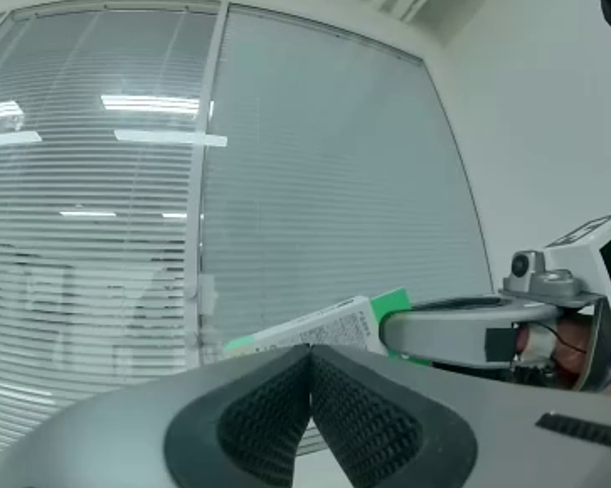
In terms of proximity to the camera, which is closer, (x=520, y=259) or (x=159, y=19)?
(x=520, y=259)

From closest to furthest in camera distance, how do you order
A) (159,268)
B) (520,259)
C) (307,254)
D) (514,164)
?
(520,259)
(159,268)
(307,254)
(514,164)

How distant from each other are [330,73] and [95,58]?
0.85m

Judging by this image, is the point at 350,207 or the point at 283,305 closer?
the point at 283,305

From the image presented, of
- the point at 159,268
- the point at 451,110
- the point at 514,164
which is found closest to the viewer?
the point at 159,268

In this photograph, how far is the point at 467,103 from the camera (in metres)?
0.96

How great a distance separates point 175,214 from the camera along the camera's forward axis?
0.59m

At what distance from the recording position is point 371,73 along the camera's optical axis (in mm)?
918

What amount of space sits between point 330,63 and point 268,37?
26.6 centimetres

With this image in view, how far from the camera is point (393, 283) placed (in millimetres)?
728

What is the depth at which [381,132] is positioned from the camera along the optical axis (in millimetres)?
849

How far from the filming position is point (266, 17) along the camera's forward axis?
2.719ft

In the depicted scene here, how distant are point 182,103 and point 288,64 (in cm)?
41.4

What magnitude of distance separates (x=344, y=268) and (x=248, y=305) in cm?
27.4

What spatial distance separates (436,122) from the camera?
38.14 inches

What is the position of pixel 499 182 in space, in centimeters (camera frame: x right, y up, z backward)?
(76.7, 23.5, -84.4)

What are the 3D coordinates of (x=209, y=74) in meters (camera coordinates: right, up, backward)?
(-0.315, 0.548, -0.699)

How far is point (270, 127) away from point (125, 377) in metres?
0.77

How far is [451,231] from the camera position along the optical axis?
85.0 centimetres

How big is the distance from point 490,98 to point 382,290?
0.96m

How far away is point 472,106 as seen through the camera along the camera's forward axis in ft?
3.08

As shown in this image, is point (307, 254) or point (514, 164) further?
point (514, 164)

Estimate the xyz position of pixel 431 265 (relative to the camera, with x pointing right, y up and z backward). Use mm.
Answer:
(416, -73, -788)
